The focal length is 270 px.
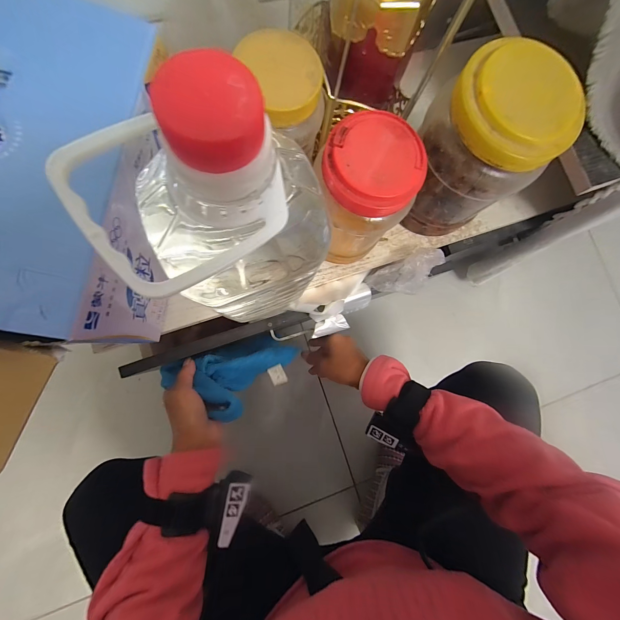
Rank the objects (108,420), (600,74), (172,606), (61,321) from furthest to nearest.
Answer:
(108,420), (600,74), (172,606), (61,321)

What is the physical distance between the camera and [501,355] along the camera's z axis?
0.67 metres

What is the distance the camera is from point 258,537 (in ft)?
1.22

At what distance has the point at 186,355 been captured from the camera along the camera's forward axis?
359 mm

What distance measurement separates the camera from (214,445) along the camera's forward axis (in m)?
0.32

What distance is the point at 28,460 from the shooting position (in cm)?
55.5

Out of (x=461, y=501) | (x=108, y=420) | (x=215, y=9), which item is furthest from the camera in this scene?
(x=108, y=420)

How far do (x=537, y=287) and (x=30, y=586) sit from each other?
1290 mm

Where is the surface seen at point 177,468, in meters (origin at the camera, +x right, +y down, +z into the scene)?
(-0.142, 0.170, 0.293)

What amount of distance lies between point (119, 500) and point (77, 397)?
30.6 centimetres

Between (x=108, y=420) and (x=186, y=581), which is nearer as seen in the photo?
(x=186, y=581)

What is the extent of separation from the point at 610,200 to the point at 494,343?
422mm

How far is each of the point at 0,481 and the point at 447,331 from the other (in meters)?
0.99

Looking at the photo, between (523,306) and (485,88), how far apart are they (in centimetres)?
60.5

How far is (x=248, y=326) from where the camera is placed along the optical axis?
1.218ft

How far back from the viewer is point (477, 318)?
2.223 feet

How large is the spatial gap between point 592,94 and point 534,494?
38.8 centimetres

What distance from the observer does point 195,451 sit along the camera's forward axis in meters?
0.30

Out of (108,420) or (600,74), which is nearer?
(600,74)

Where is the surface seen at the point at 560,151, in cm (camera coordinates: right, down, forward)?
(22.0, -13.9, 24.1)

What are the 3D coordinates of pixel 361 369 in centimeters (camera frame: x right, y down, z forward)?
(6.6, 7.6, 35.3)

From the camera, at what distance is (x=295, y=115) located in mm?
215

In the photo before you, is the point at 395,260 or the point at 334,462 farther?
the point at 334,462
